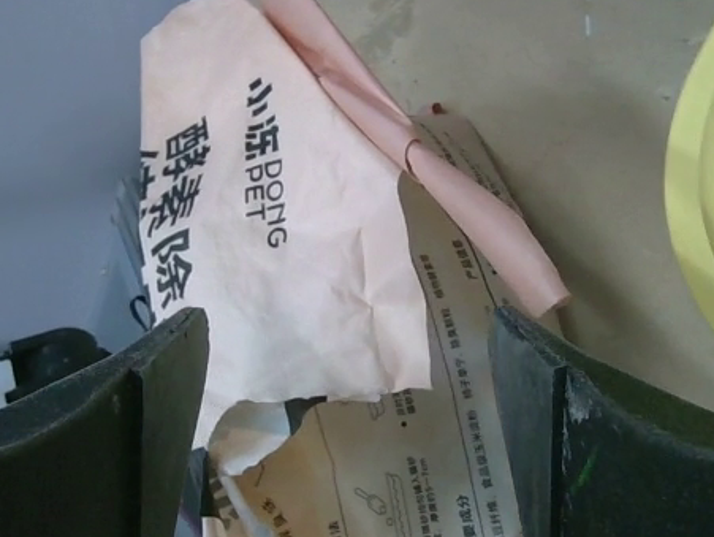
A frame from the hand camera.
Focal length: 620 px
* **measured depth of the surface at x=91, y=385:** 3.7 inches.
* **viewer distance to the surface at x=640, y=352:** 10.0 inches.
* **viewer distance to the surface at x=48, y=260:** 30.2 inches.
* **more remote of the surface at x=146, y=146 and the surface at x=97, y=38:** The surface at x=97, y=38.
